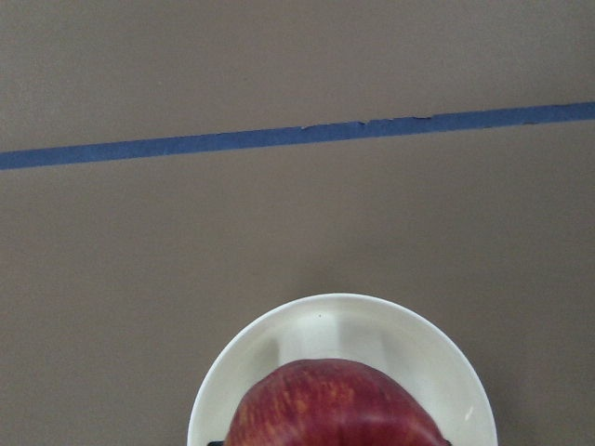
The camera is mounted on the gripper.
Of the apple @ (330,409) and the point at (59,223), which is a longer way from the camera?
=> The point at (59,223), by depth.
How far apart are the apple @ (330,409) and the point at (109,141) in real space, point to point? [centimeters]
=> It comes to 18.4 cm.
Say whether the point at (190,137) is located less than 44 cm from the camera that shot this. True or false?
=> true
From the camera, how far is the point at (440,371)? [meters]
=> The camera is 0.203 m from the point at (440,371).
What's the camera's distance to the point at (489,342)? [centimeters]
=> Looks like 22.0 cm.
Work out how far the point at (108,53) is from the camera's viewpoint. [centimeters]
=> Looks like 24.6 cm.
